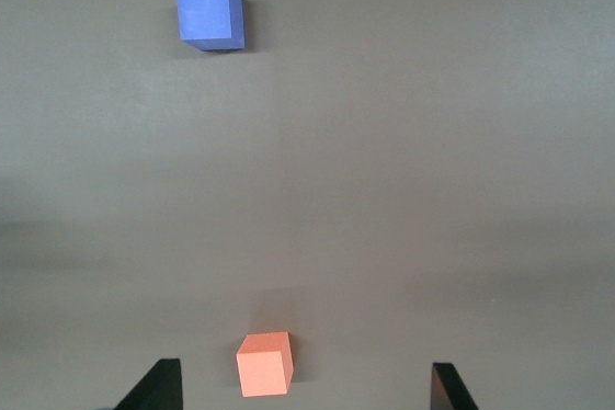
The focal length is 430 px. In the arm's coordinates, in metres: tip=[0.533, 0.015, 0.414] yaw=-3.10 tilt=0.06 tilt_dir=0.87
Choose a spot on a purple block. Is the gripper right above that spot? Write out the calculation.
Purple block: pixel (211, 15)
Spot straight below the gripper: (340, 209)
Gap right in the image ≈ -0.141 m
Gap up in the image ≈ 0.232 m
Image right, in the arm's axes = (cos(yaw), sin(yaw)) = (cos(-3.10), sin(-3.10)) = (-0.999, -0.042)
Image up, in the arm's axes = (-sin(yaw), cos(yaw)) = (0.042, -0.999)
Move = gap right · image right + gap up · image up = -0.141 · (-0.999, -0.042) + 0.232 · (0.042, -0.999) = (0.151, -0.226) m
Target = tip + move = (0.533, 0.015) + (0.151, -0.226) = (0.684, -0.211) m
Distance to move = √(0.151² + (-0.226)²) = 0.272 m
Lined up (within 0.02 m)? 0.272 ≥ 0.02, so no
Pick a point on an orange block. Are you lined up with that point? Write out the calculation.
Orange block: pixel (264, 364)
Spot straight below the gripper: (340, 209)
Gap right in the image ≈ -0.099 m
Gap up in the image ≈ -0.196 m
Image right, in the arm's axes = (cos(yaw), sin(yaw)) = (cos(-3.10), sin(-3.10)) = (-0.999, -0.042)
Image up, in the arm's axes = (-sin(yaw), cos(yaw)) = (0.042, -0.999)
Move = gap right · image right + gap up · image up = -0.099 · (-0.999, -0.042) + (-0.196) · (0.042, -0.999) = (0.091, 0.200) m
Target = tip + move = (0.533, 0.015) + (0.091, 0.200) = (0.624, 0.215) m
Distance to move = √(0.091² + 0.200²) = 0.220 m
Lined up (within 0.02 m)? 0.220 ≥ 0.02, so no
